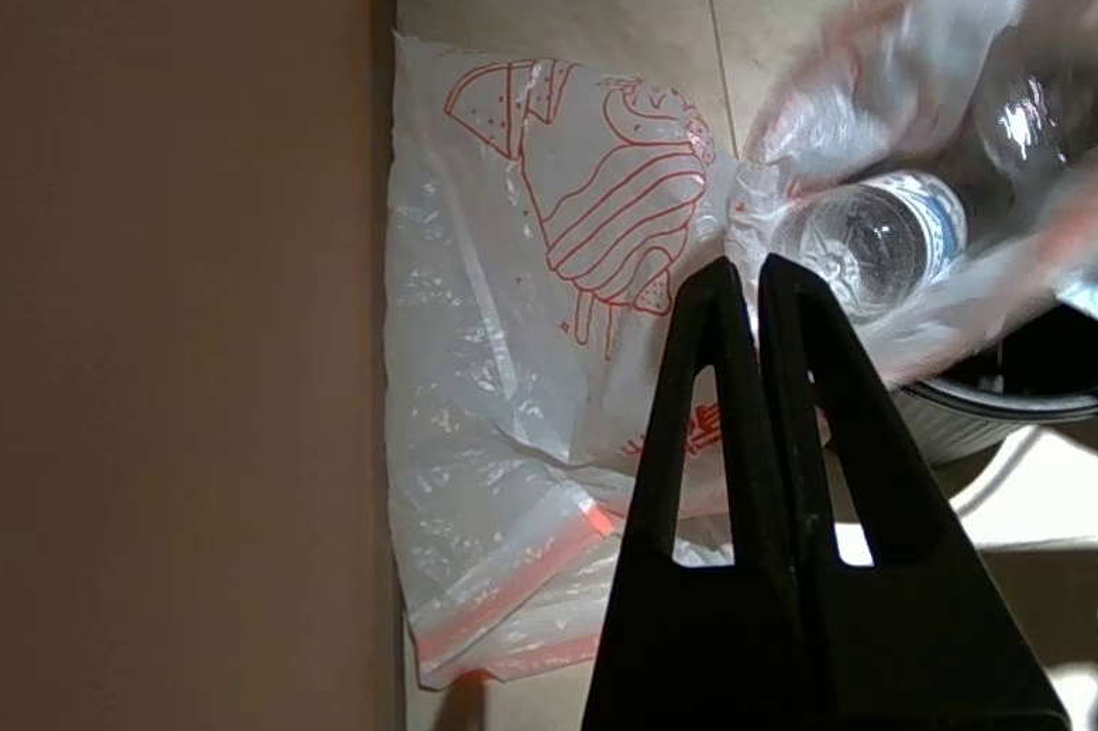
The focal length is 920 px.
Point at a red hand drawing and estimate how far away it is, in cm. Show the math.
Location: (615, 224)
Endpoints: (535, 216), (703, 121)
Size in the image = √((703 − 535)² + (216 − 121)²) = 193 px
Actual size ≈ 13.6 cm
Depth = focal length × actual size ÷ size in the image = 920 × 13.6 ÷ 193 = 64.8 cm
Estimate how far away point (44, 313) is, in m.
0.253
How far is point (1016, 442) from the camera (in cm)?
74.4
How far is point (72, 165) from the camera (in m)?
0.278
